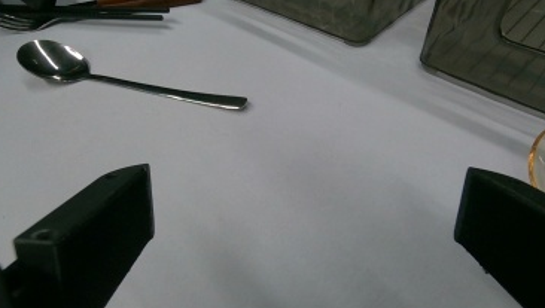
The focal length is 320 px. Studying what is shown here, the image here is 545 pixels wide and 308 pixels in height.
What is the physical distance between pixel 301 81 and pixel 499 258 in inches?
6.00

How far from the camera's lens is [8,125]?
212 millimetres

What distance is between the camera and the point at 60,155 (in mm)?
188

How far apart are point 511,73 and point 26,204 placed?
10.24 inches

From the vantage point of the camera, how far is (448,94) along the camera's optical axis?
18.3cm

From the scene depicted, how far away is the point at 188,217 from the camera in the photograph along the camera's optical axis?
0.151m

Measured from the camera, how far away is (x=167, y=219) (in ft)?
0.498

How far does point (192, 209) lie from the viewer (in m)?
0.154

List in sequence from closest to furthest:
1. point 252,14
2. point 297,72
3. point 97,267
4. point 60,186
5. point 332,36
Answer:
point 97,267
point 60,186
point 297,72
point 332,36
point 252,14

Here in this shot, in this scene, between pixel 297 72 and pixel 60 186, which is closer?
pixel 60 186

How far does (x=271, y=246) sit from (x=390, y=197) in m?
0.057

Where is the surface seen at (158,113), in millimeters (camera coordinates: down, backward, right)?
(-25, -201, -71)

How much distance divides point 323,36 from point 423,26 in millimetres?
71

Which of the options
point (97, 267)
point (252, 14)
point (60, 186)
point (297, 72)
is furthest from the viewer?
point (252, 14)

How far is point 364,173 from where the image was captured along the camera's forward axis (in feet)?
0.508

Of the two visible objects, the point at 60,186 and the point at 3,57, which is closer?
the point at 60,186

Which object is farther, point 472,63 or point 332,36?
point 332,36

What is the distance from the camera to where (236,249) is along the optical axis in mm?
138

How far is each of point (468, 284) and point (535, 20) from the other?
170 millimetres

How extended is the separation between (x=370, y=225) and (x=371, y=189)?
0.060 ft

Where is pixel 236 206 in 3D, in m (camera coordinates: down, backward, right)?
(0.024, -0.152, -0.017)

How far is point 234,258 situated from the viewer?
0.136 meters

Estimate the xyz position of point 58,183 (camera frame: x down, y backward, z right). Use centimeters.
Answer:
(1.6, -17.4, -11.6)
